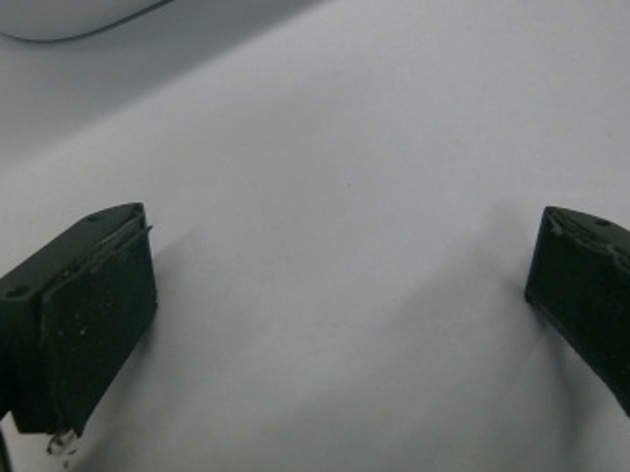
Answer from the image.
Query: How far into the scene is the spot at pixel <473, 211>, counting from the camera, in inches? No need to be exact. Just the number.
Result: 4
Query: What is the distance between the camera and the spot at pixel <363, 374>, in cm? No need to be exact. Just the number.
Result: 9
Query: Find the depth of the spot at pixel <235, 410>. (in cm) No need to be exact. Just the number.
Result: 9
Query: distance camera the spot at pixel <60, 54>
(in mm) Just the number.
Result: 127
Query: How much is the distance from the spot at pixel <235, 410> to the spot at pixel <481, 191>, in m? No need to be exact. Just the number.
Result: 0.08
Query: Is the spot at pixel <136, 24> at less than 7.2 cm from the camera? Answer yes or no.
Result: No
